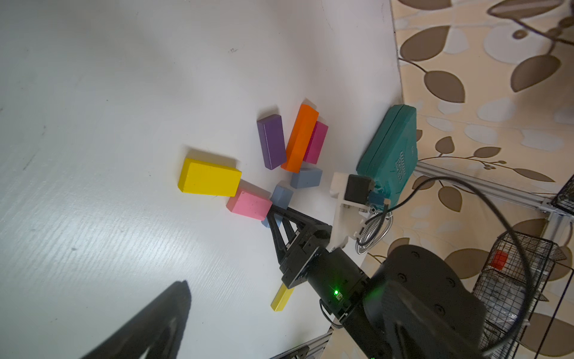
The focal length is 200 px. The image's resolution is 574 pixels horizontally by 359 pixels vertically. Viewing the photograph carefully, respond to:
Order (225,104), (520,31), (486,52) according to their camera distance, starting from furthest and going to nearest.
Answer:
1. (486,52)
2. (520,31)
3. (225,104)

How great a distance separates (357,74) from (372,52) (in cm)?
5.6

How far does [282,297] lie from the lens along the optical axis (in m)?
0.399

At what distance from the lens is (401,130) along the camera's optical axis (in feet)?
1.442

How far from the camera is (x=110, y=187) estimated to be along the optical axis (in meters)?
0.165

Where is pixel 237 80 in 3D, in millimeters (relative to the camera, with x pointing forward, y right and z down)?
(208, -51, -95)

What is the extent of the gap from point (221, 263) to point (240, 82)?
0.717 feet

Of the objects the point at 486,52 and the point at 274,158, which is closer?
the point at 274,158

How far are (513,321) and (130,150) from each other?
794mm

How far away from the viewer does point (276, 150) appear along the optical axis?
258 mm

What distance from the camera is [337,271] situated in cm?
23.7

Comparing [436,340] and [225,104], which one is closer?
[436,340]

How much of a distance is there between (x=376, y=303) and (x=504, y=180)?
0.753 meters

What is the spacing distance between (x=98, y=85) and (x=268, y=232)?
25.4cm

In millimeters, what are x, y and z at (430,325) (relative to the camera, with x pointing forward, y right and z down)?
(67, 49, 46)

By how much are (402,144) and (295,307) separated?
1.456ft

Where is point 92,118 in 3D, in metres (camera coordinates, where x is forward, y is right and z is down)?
(0.145, -0.141, -0.041)

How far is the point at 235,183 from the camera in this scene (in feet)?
0.755

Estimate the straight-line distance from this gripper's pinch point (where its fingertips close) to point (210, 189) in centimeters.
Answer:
14.7

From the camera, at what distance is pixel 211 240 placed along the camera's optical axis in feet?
0.823

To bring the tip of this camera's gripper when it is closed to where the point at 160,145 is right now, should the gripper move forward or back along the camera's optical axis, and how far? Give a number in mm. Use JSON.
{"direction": "forward", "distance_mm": 84}

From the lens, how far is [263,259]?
33.6 cm

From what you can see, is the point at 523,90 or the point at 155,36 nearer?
the point at 155,36

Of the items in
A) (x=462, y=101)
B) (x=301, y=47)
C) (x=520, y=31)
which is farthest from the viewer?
(x=462, y=101)

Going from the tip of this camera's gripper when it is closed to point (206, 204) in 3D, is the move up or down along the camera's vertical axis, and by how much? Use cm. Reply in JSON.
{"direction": "up", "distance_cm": 2.3}

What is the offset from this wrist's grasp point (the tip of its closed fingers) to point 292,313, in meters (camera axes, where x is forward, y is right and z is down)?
(0.389, 0.014, 0.256)

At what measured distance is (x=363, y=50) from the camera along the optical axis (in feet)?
1.111
